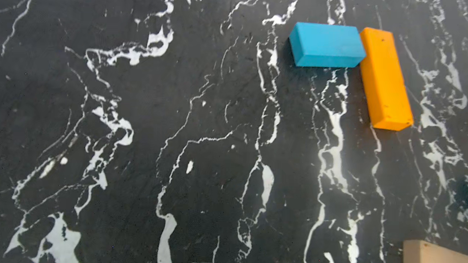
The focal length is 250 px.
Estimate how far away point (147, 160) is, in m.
0.156
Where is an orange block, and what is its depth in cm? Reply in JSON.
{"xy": [382, 77], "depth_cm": 20.6}
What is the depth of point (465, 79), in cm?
25.2
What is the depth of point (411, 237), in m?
0.184
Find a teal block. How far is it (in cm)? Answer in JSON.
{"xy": [324, 44], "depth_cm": 20.1}
